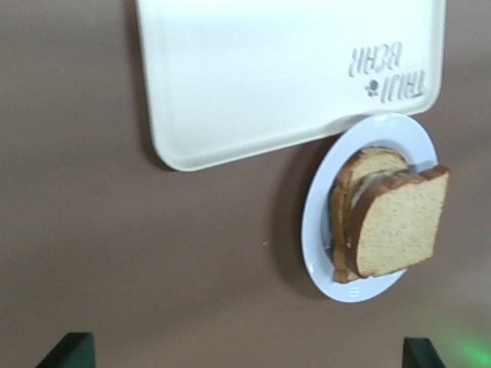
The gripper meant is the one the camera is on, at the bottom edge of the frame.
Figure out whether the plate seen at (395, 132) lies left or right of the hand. Right.
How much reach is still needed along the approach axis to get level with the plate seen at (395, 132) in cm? 42.4 centimetres.
